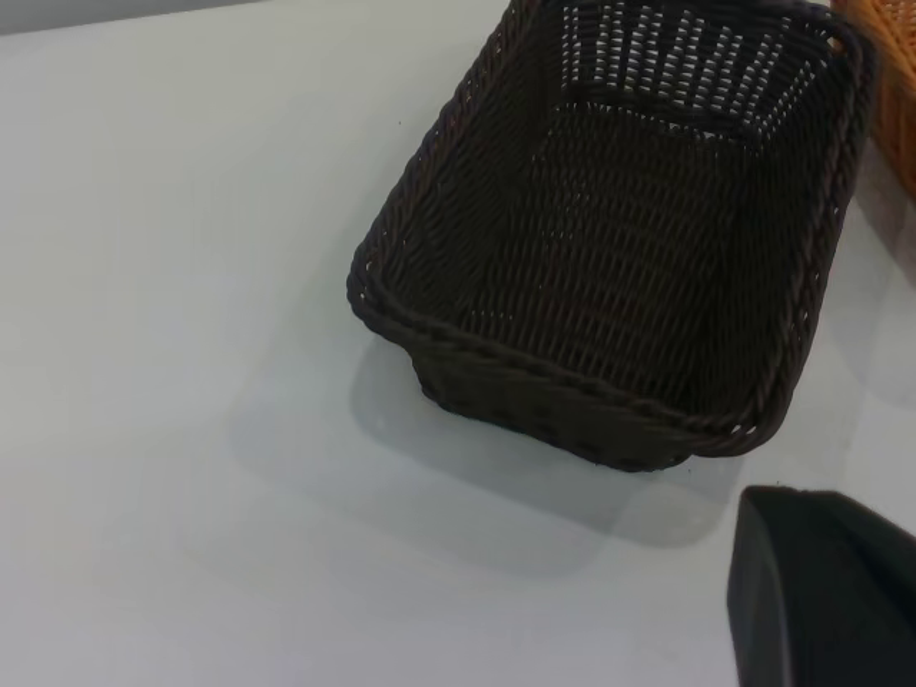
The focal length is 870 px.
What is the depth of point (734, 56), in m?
0.54
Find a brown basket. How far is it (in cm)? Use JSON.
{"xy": [888, 72], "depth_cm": 51.7}
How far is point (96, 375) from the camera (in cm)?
49.1
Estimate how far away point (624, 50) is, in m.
0.56
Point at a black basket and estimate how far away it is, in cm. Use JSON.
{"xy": [629, 242], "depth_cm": 51.8}
